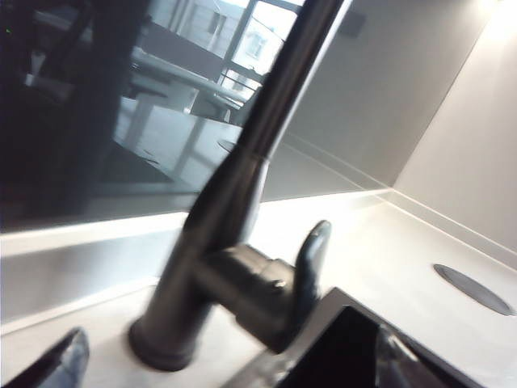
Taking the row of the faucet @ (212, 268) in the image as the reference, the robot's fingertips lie below it.
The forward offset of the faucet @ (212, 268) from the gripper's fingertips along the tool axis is 9.8 centimeters.
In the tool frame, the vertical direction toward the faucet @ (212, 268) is down.
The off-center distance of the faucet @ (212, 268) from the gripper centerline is 2.2 centimeters to the left.
